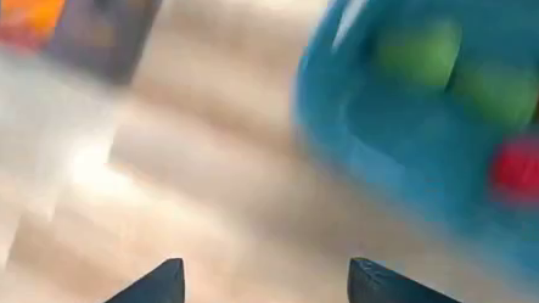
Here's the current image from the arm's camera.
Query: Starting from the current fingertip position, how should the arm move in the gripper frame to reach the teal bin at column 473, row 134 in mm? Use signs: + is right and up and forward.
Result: (113, 19, 111)
